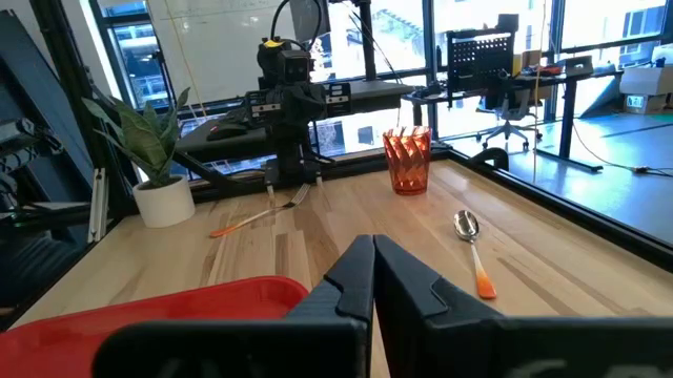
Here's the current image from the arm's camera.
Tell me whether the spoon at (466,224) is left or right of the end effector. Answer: I'd say right.
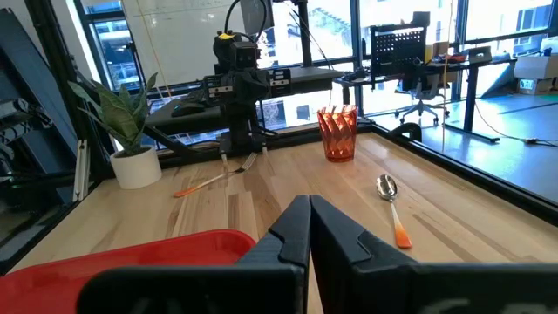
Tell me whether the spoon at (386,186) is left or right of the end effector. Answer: I'd say right.
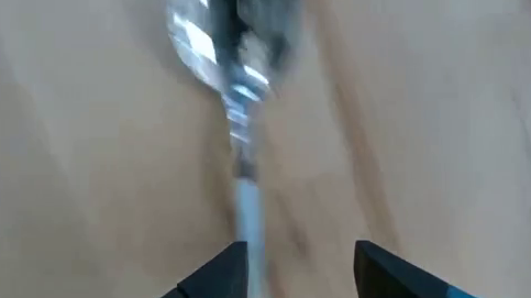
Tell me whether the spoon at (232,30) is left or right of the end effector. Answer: I'd say left.
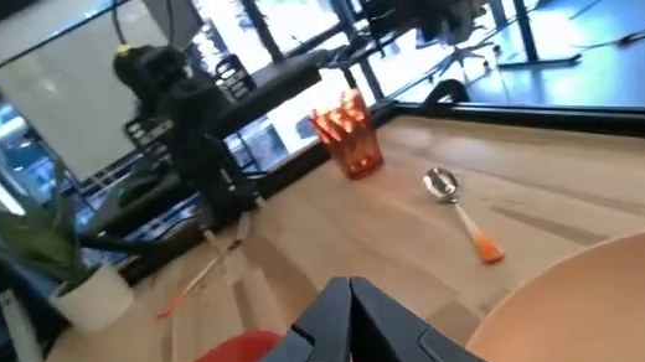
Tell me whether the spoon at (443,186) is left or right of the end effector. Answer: I'd say right.
